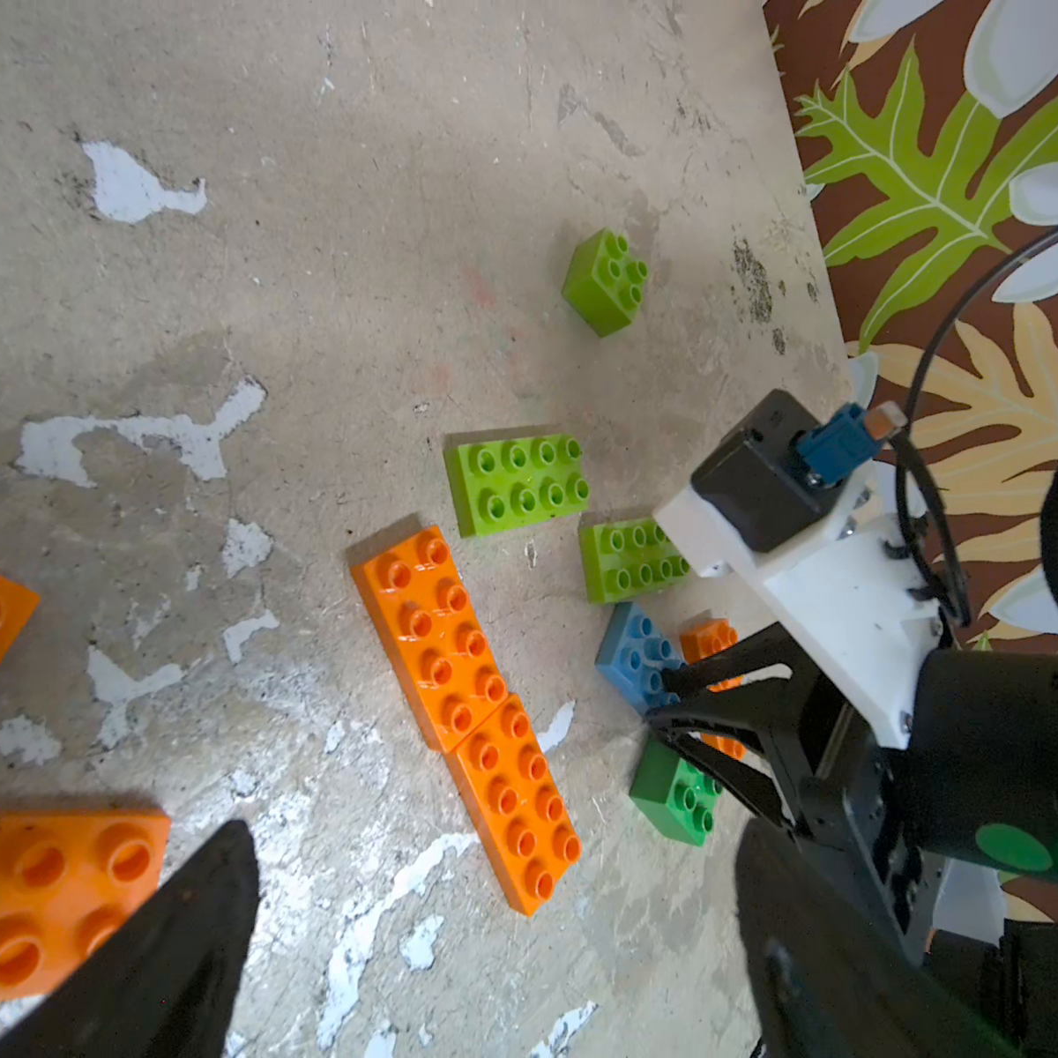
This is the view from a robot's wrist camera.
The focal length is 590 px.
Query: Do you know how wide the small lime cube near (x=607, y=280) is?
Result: About 1.6 inches.
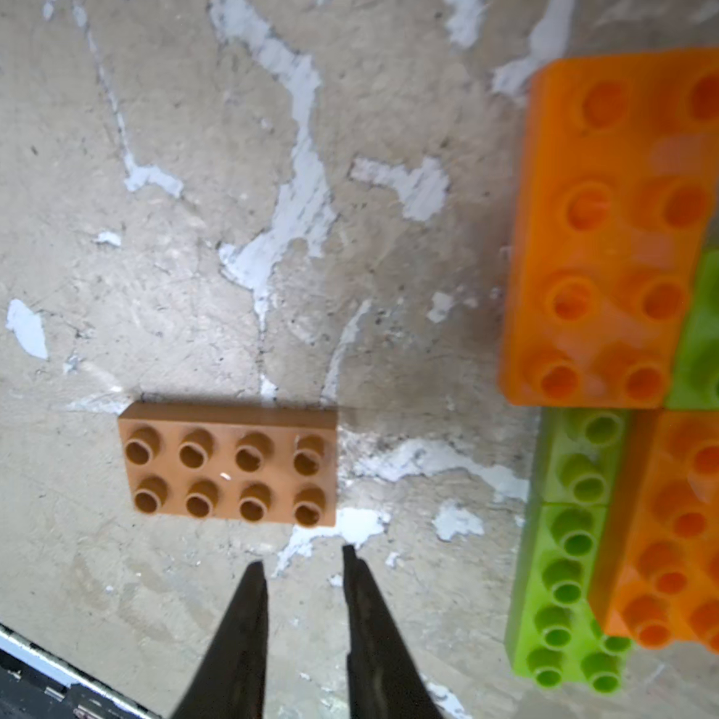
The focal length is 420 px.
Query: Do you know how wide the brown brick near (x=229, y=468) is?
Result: About 1.3 inches.
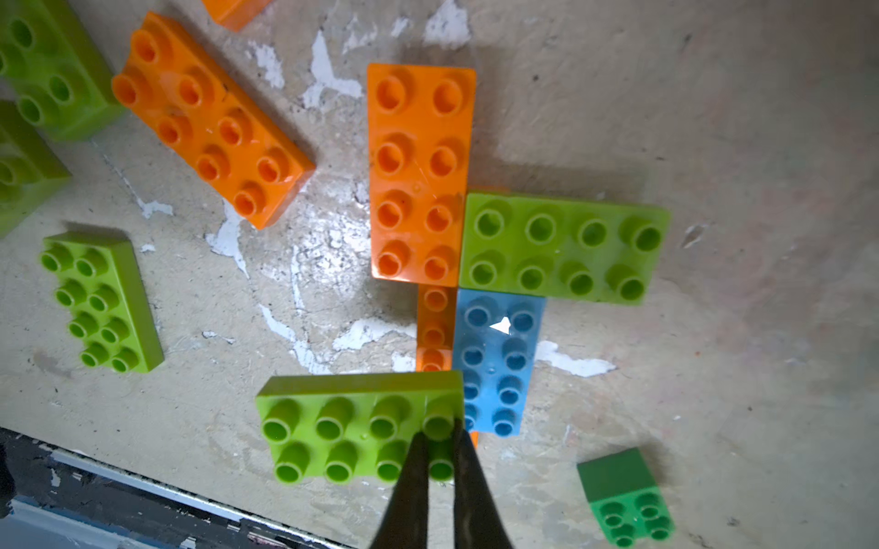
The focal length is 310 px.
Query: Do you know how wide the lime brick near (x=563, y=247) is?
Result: About 1.2 inches.
